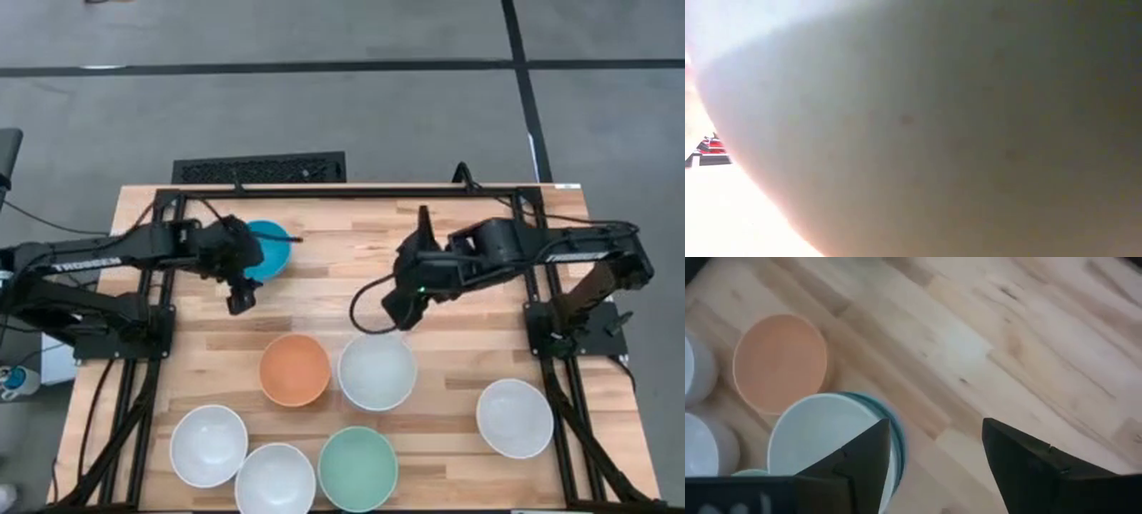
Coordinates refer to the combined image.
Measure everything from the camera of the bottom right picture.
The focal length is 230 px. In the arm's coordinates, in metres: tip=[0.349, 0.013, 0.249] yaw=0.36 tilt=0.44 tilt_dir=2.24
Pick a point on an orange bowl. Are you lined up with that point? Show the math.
Orange bowl: pixel (780, 362)
Spot straight below the gripper: (943, 408)
Gap right in the picture ≈ -0.272 m
Gap up in the picture ≈ 0.075 m
Picture right, in the arm's axes = (cos(yaw), sin(yaw)) = (cos(0.36), sin(0.36)) = (0.936, 0.352)
Picture up, in the arm's axes = (-sin(yaw), cos(yaw)) = (-0.352, 0.936)
Move = gap right · picture right + gap up · picture up = -0.272 · (0.936, 0.352) + 0.075 · (-0.352, 0.936) = (-0.281, -0.026) m
New position = tip + move = (0.349, 0.013) + (-0.281, -0.026) = (0.068, -0.013) m
Length of the move = √((-0.281)² + (-0.026)²) = 0.282 m
Lined up (within 0.02 m)? 0.282 ≥ 0.02, so no
